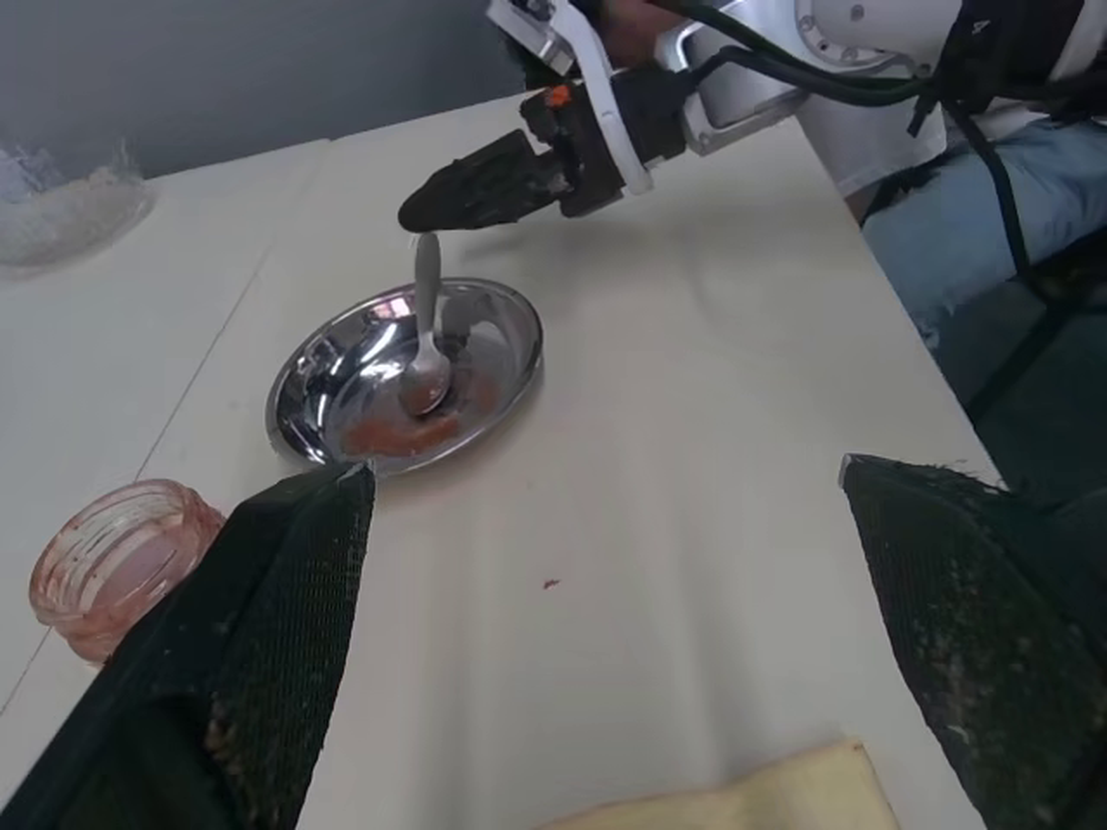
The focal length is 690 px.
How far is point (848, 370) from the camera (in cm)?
29.9
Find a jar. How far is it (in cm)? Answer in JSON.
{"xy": [128, 549], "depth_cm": 20.6}
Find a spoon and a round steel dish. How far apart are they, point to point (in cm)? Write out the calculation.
Spoon: pixel (424, 381), depth ≈ 35.1 cm
Round steel dish: pixel (332, 410), depth ≈ 35.0 cm
Difference across the image ≈ 4.9 cm
Depth difference = 35.1 - 35.0 = 0.1 cm
Straight-line distance = √(difference across the image² + depth difference²) = √(4.9² + 0.1²) = 4.9 cm
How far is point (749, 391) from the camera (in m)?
0.303
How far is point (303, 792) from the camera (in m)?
0.073
